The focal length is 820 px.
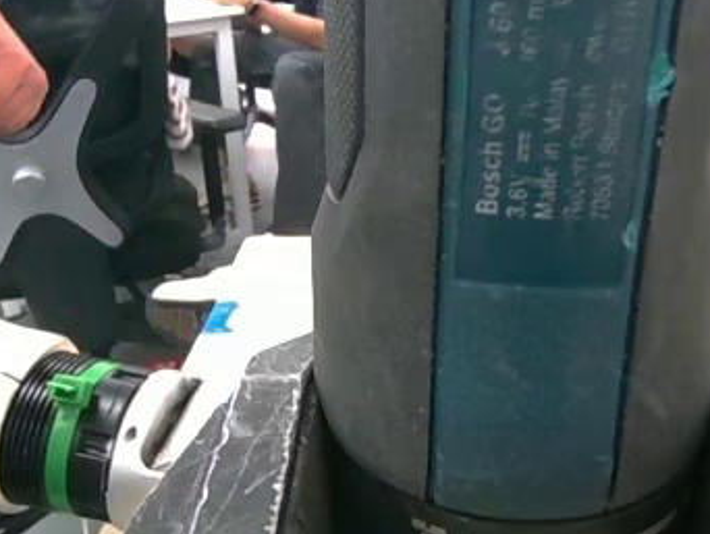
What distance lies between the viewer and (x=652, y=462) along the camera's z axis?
6.7 cm

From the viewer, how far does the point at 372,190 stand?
62mm

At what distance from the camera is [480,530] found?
2.69 inches

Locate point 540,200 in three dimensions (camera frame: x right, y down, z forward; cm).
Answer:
(1.3, -0.5, 5.8)

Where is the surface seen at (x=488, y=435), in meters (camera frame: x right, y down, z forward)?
(0.011, 0.013, 0.065)

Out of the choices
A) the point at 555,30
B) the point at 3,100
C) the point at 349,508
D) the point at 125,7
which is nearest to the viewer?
the point at 555,30

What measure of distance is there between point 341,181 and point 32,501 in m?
0.280

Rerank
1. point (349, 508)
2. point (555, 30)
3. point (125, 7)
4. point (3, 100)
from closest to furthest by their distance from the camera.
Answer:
1. point (555, 30)
2. point (349, 508)
3. point (3, 100)
4. point (125, 7)

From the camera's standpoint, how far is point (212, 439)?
0.069 meters

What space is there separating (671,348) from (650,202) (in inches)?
0.50

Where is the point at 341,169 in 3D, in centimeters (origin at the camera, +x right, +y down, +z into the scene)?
(-0.1, -0.8, 6.5)

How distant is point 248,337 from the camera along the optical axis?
1.672ft

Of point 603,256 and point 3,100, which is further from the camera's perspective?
point 3,100

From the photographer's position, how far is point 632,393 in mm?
63

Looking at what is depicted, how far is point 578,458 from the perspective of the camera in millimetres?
65

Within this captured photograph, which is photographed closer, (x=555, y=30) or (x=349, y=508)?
(x=555, y=30)

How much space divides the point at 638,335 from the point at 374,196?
2.3 cm

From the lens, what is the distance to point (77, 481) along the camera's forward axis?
29.2cm

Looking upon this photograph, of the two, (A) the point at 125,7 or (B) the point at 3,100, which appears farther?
(A) the point at 125,7

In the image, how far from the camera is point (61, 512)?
30.2 cm

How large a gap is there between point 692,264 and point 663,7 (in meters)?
0.020
